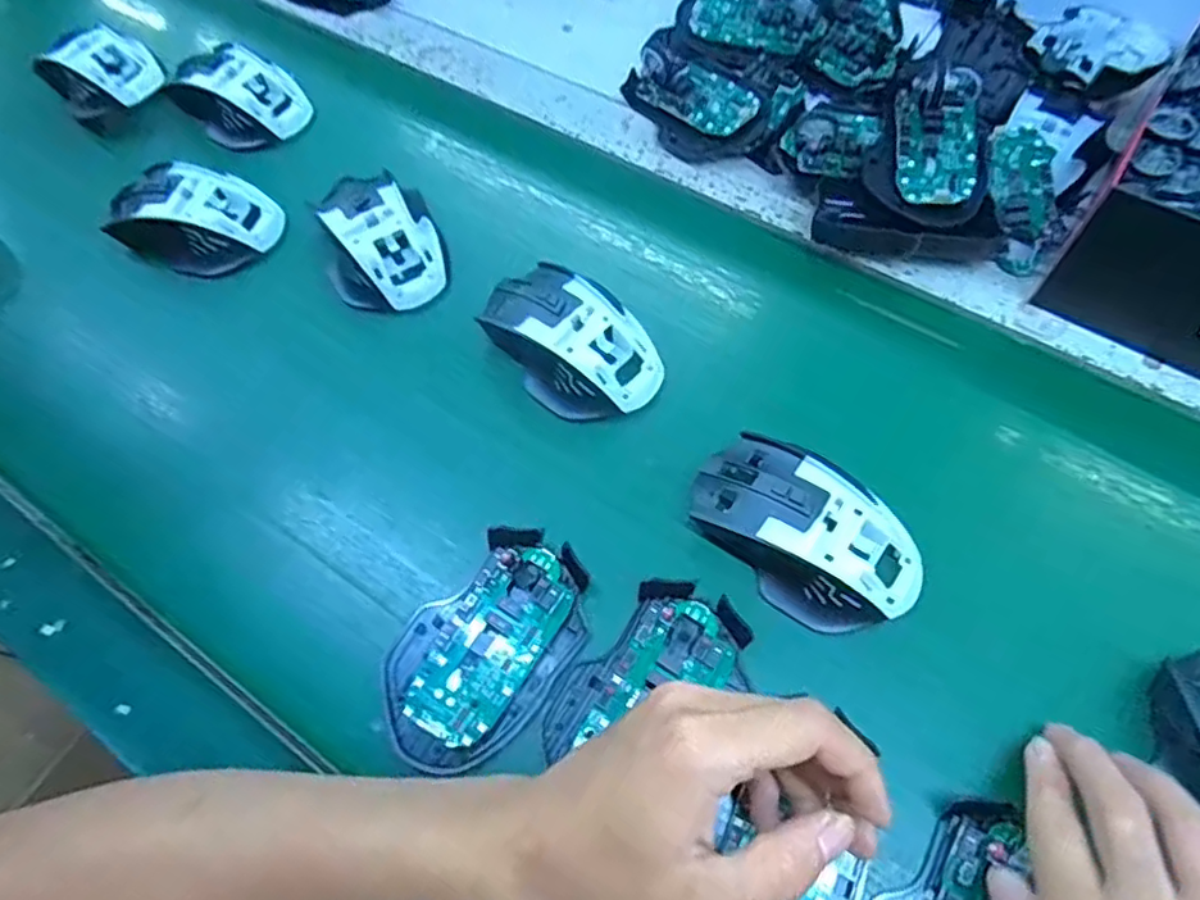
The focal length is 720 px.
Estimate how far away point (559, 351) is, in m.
0.40
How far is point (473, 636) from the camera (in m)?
0.34
